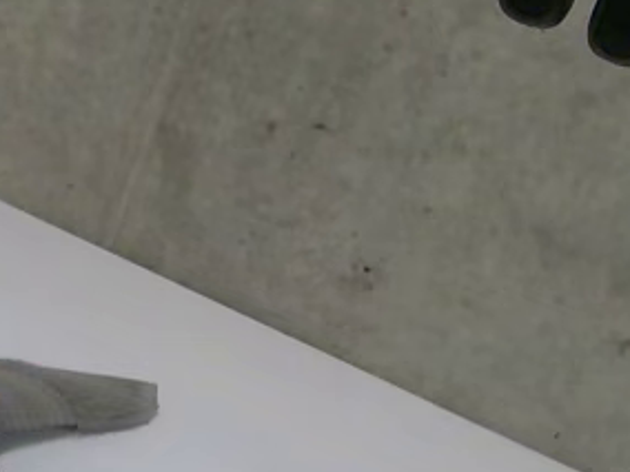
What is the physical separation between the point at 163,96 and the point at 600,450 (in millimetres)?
443

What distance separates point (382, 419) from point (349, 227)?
6.01 inches

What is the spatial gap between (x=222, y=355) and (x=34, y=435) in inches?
7.71

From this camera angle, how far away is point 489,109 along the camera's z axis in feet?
2.130

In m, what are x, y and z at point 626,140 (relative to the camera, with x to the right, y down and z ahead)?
(0.222, -0.068, 0.631)

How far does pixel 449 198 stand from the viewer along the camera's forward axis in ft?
2.191

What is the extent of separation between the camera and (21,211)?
74.7 cm

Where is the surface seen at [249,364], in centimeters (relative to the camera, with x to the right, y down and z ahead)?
(-4.8, 9.5, 64.3)

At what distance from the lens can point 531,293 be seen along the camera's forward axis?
0.667 metres

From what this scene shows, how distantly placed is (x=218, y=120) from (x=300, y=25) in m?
0.100

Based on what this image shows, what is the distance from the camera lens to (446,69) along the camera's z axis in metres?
0.651

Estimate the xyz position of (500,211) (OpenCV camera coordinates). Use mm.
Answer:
(138, -18, 662)

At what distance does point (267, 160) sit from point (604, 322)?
0.936ft

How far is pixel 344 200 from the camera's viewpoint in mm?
688

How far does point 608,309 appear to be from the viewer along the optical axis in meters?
0.656

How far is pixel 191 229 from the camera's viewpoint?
0.723 metres

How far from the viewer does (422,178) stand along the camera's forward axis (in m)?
0.671

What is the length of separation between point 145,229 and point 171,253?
31 mm
